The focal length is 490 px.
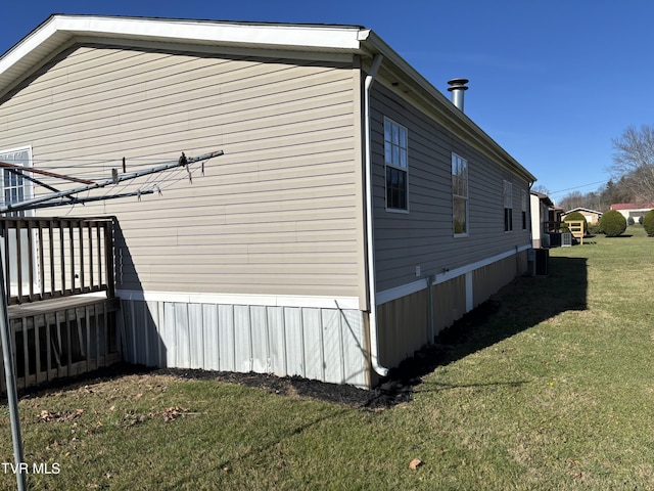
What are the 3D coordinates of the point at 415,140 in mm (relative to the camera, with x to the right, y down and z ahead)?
(1243, -1473, 6836)

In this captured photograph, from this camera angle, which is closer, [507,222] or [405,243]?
[405,243]

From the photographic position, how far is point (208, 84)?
19.2ft

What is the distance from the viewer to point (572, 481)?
10.7 feet

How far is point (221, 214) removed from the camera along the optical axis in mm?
5801

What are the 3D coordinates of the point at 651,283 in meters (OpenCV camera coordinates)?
(8.39, 0.99, 12.58)

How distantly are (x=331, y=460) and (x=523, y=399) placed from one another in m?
2.26

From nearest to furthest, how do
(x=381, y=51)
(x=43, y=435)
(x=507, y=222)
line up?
(x=43, y=435), (x=381, y=51), (x=507, y=222)

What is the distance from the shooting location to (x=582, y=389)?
504 centimetres

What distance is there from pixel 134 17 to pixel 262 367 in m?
4.47

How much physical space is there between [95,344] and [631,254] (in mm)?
22420

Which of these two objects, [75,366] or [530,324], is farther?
[530,324]

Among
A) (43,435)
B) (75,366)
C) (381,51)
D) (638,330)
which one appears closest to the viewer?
(43,435)

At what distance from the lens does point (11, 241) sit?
7.26 meters

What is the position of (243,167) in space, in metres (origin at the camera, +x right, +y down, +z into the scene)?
(-0.96, -0.90, 5.63)

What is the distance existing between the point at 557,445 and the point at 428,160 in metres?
4.62

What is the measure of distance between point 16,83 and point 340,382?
21.7ft

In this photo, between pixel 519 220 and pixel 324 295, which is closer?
pixel 324 295

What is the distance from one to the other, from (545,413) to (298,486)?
8.11 ft

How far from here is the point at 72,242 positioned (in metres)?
5.92

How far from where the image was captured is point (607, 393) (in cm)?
489

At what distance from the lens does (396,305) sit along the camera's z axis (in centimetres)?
588

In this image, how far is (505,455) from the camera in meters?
3.65
